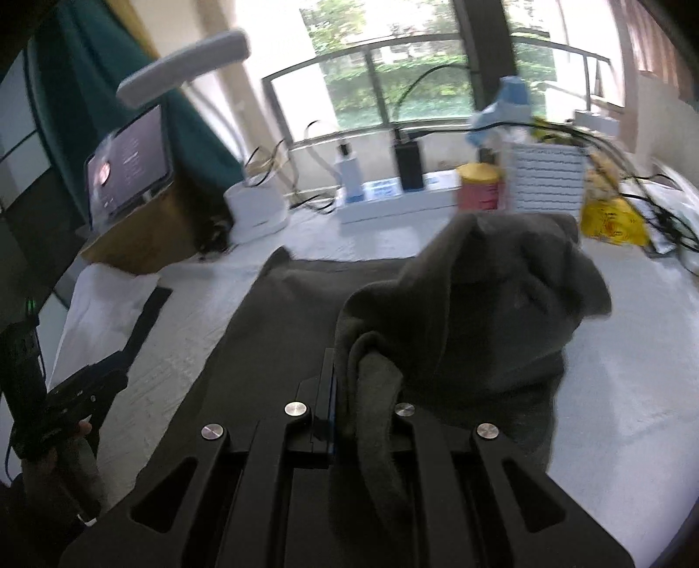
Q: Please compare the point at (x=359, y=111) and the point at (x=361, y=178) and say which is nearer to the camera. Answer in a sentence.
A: The point at (x=361, y=178) sits closer.
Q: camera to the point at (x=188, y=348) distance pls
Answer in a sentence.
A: That's 27.3 cm.
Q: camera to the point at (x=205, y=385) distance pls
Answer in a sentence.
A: I'd estimate 22.1 cm.
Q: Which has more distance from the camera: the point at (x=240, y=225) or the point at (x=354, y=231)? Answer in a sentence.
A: The more distant is the point at (x=240, y=225).
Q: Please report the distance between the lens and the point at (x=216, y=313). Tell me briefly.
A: Roughly 30.4 cm from the viewpoint.
